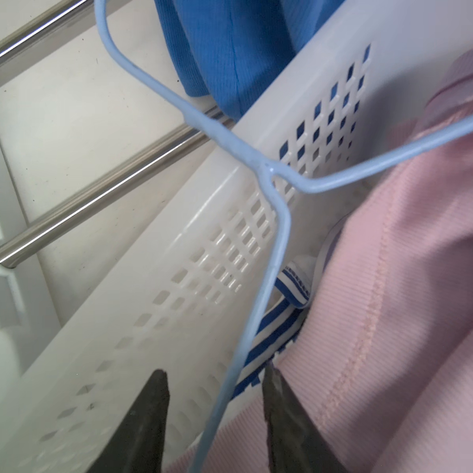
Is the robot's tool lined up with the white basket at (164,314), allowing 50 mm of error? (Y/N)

Y

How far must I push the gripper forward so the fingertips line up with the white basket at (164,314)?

0.9 in

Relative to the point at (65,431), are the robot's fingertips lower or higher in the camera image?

higher

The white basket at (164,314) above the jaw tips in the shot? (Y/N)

Y

